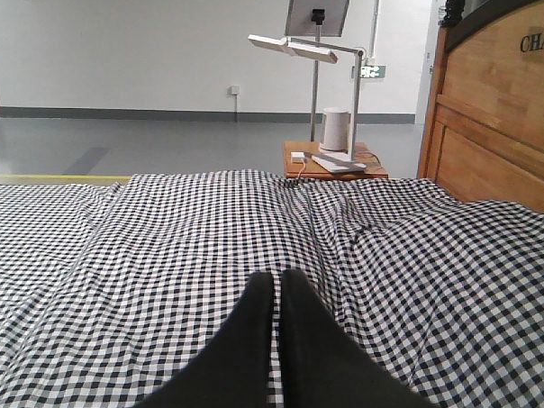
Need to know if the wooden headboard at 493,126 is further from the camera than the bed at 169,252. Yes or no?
Yes.

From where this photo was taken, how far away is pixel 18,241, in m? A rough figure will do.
That's 1.13 m.

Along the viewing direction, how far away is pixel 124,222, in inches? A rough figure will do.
The camera is 44 in from pixel 124,222.

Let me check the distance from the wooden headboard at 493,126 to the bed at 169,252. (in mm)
Looks like 858 mm.

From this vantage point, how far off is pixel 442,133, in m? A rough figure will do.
It's roughly 1.45 m from the lens.

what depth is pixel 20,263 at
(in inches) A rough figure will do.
Depth: 41 in.

